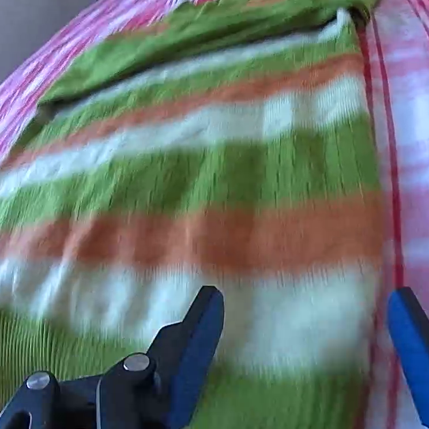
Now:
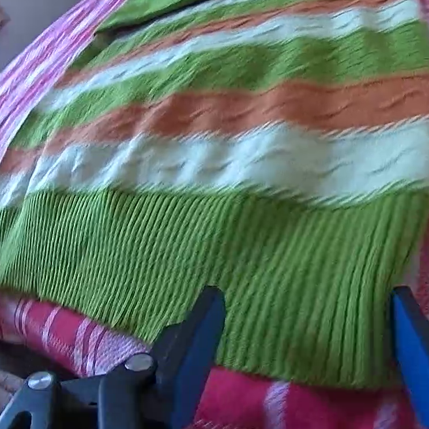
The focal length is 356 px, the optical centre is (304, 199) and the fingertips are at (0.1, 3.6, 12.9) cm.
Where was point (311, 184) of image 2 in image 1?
[233, 345]
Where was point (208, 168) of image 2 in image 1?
[131, 316]
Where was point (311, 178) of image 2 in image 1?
[232, 340]
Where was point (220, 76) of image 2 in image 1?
[141, 194]
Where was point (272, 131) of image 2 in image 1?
[190, 275]
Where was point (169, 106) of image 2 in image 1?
[92, 229]
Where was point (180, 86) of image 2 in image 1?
[103, 202]
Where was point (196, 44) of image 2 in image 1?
[123, 141]
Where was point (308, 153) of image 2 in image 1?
[228, 309]
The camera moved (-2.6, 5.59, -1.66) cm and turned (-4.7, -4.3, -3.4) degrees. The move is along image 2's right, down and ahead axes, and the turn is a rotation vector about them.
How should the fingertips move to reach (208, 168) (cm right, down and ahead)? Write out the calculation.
Same point in image 1: (131, 316)
Lens distortion: too large to triangulate
Depth by eye ~ 18.2 cm
Right of the camera = (x - centre x) * depth / focal length = (208 - 304) * 18.2 / 356 = -4.9 cm
Down from the camera = (y - centre y) * depth / focal length = (168 - 199) * 18.2 / 356 = -1.6 cm
From the fingertips = (right, down, depth) - fingertips = (-4.9, -1.6, 18.2) - (0.1, 3.6, 12.9) = (-5.0, -5.2, 5.3) cm
Would the fingertips close on that exact spot? no
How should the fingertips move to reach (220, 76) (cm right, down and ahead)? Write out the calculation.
Same point in image 1: (141, 194)
Lens distortion: too large to triangulate
Depth by eye ~ 21.8 cm
Right of the camera ~ -5.5 cm
Down from the camera ~ -8.0 cm
From the fingertips = (right, down, depth) - fingertips = (-5.5, -8.0, 21.8) - (0.1, 3.6, 12.9) = (-5.6, -11.6, 8.9) cm
Would the fingertips close on that exact spot? no
